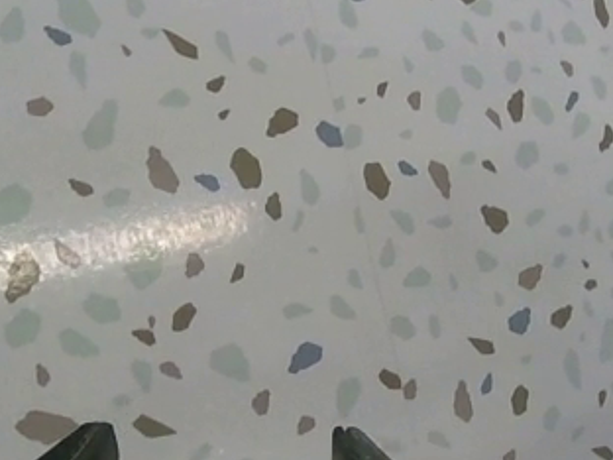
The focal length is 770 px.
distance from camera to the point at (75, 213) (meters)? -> 0.304 meters
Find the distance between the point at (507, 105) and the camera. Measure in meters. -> 0.439 meters
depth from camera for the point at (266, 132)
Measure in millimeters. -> 356 millimeters
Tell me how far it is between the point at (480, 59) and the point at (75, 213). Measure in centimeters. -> 24.3 centimeters
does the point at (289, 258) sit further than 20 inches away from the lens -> no
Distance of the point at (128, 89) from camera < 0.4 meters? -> yes
